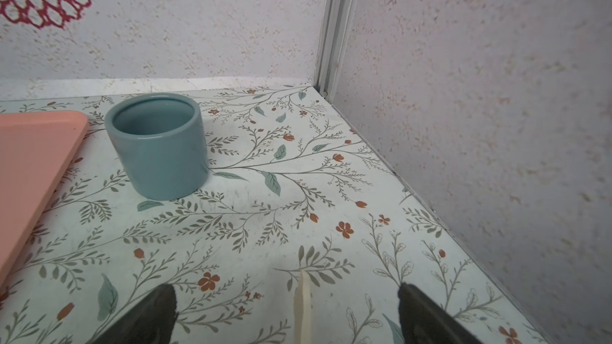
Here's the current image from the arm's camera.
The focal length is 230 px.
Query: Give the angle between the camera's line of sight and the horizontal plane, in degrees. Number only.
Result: 41
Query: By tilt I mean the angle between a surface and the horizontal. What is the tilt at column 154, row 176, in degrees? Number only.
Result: 86
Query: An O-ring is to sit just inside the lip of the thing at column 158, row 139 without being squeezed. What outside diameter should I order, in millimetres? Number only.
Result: 68
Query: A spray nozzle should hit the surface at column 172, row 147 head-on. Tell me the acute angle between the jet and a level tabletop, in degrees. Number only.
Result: 1
